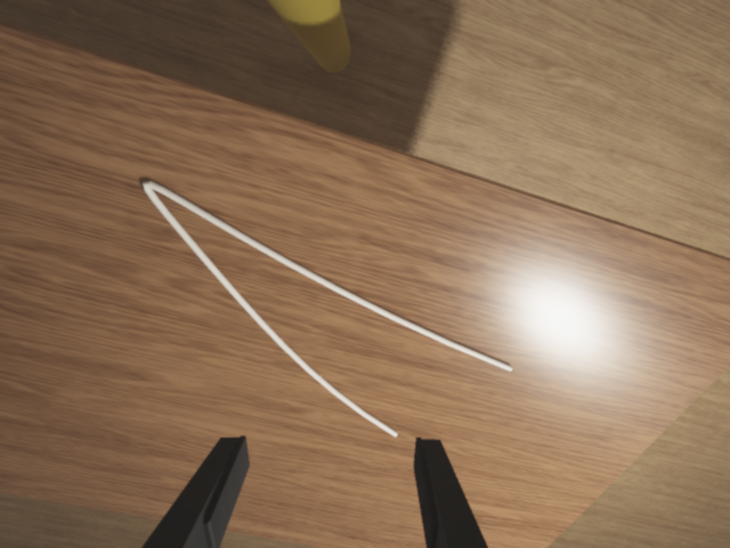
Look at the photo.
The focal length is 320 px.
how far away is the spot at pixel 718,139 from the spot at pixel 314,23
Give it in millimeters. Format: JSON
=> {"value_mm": 1141}
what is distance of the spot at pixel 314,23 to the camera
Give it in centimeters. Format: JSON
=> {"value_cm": 43.3}
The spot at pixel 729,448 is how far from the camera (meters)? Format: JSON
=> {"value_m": 1.413}
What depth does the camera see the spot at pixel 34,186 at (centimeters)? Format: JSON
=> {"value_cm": 31.7}
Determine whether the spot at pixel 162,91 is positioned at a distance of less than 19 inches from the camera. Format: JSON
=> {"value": true}
